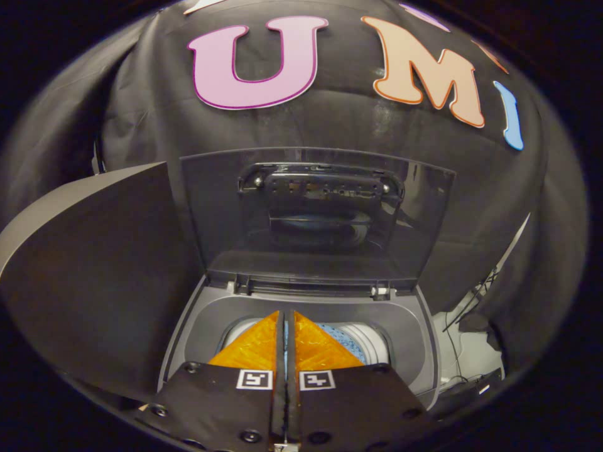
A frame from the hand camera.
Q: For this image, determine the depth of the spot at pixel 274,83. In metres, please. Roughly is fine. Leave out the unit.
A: 0.29
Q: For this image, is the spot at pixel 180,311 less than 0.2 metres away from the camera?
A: nope
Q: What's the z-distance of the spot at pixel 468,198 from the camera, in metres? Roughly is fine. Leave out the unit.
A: 0.40
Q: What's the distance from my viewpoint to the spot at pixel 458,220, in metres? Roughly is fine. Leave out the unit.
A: 0.44
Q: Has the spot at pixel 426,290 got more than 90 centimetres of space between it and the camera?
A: nope
